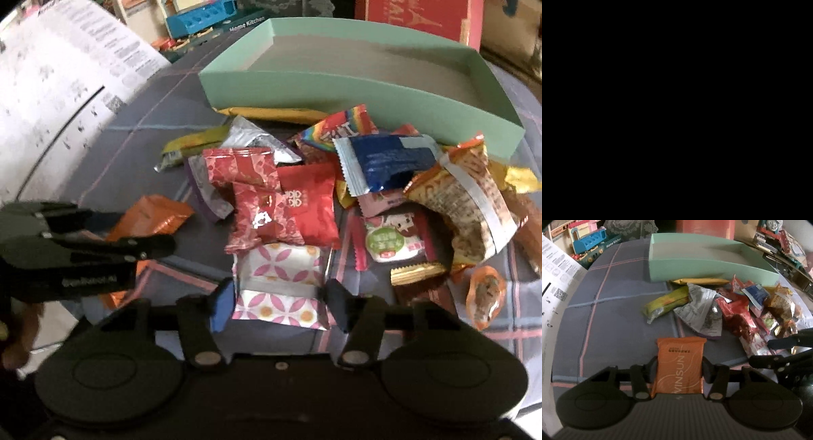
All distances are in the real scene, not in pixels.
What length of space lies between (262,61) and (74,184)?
36.4 cm

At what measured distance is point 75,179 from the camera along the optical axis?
292mm

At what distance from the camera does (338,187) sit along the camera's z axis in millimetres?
204

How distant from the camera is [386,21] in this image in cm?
45.3

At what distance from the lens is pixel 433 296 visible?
155 millimetres

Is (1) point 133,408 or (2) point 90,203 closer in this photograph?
(1) point 133,408

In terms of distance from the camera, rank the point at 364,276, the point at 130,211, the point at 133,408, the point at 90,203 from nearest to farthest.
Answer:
the point at 133,408 < the point at 364,276 < the point at 130,211 < the point at 90,203

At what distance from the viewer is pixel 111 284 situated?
119 millimetres

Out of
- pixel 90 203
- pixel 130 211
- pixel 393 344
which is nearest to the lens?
pixel 393 344

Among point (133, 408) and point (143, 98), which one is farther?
point (143, 98)

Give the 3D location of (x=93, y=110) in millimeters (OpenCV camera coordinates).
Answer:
(-412, -249, 399)

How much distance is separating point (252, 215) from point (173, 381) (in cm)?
14.2

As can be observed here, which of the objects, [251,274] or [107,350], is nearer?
[107,350]

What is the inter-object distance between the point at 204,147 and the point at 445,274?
25.4 centimetres

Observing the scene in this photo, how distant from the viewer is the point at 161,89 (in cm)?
38.3

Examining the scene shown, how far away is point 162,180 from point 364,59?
1.153 feet

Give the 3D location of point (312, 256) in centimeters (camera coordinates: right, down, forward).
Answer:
(1.9, 1.9, 15.0)

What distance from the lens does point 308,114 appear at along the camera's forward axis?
0.233m

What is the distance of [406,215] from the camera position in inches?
7.17

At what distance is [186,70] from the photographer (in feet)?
1.337

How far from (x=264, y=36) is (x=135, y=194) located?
0.352 metres

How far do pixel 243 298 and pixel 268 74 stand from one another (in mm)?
230

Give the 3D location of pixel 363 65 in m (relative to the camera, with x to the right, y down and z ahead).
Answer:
(0.127, -0.244, 0.318)
